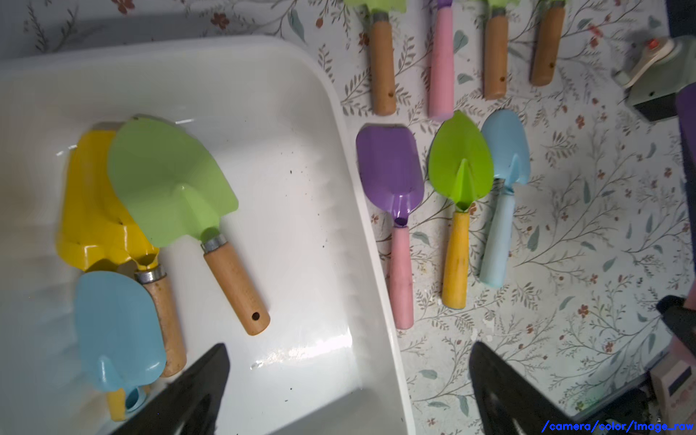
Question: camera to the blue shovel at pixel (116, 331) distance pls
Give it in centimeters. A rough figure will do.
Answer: About 17 centimetres from the camera.

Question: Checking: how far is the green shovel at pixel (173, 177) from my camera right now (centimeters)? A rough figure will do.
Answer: Around 19 centimetres.

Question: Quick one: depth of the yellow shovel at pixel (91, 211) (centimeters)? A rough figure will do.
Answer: 17 centimetres, roughly.

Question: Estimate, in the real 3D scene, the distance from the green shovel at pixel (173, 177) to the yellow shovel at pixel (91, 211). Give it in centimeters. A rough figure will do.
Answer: 6 centimetres or so.

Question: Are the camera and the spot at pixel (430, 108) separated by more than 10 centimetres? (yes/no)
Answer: yes

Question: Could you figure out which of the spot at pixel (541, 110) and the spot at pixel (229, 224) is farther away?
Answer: It's the spot at pixel (541, 110).

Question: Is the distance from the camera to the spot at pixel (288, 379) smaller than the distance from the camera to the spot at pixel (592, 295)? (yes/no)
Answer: yes

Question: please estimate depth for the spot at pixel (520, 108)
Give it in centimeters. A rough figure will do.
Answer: 31 centimetres from the camera.

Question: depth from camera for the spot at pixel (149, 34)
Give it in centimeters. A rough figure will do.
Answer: I'd say 21 centimetres.

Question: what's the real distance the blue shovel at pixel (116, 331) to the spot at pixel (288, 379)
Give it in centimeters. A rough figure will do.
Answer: Roughly 15 centimetres in a straight line.

